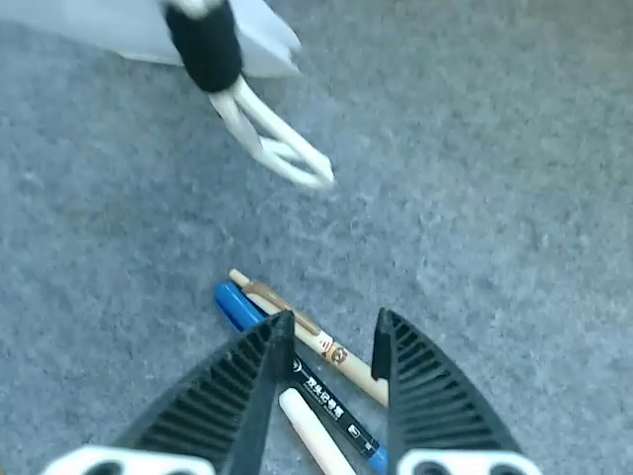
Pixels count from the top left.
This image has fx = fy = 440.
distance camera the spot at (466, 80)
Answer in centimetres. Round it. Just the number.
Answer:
29
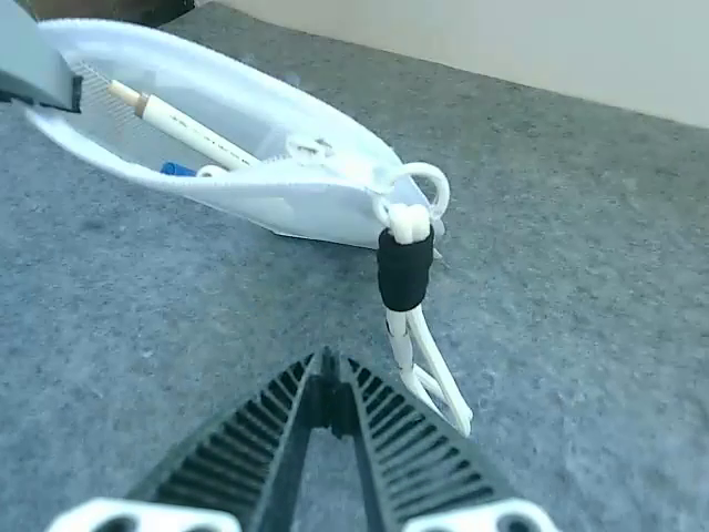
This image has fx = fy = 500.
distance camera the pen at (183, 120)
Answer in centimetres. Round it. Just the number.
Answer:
18
